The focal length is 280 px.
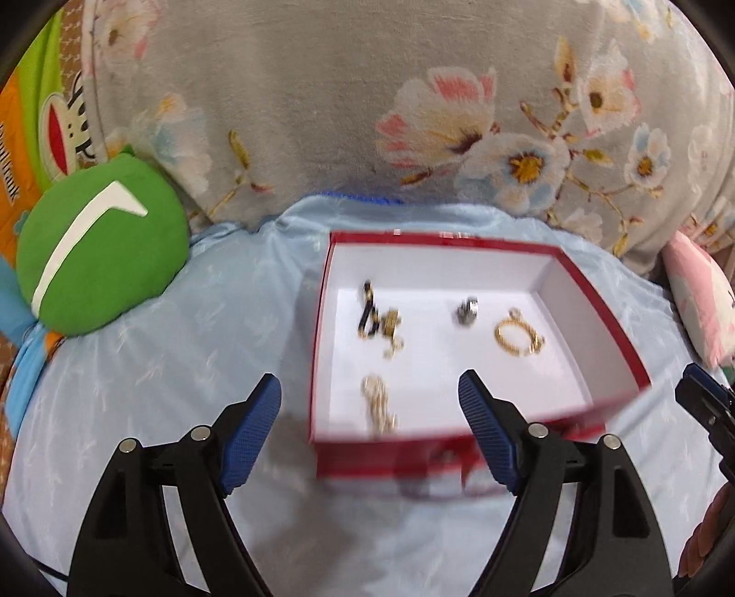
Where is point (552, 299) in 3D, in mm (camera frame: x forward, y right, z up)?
(356, 274, -1)

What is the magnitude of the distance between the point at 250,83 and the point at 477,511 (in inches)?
21.87

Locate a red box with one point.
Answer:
[611, 329]

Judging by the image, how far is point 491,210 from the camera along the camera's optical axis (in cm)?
43.7

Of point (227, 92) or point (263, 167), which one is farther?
point (263, 167)

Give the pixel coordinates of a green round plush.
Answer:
(99,248)

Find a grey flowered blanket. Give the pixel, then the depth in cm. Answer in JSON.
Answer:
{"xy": [368, 101], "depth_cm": 32.7}

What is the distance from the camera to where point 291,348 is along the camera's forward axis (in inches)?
11.89

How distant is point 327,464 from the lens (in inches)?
7.37

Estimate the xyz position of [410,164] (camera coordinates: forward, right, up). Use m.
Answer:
(0.411, 0.068, 0.213)

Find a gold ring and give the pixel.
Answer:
(517,338)

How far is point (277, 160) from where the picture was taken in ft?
1.290

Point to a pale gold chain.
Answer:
(379, 402)

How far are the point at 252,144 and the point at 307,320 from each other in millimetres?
284

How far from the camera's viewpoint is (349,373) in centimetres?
28.3

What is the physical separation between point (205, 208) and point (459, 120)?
0.451 meters

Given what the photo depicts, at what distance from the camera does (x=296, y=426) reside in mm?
236

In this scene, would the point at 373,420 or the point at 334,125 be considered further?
the point at 334,125

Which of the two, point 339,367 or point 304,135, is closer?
point 339,367

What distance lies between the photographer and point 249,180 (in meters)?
0.414

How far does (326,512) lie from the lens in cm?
17.6

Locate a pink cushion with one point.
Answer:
(698, 294)

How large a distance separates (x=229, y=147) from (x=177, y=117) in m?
0.111
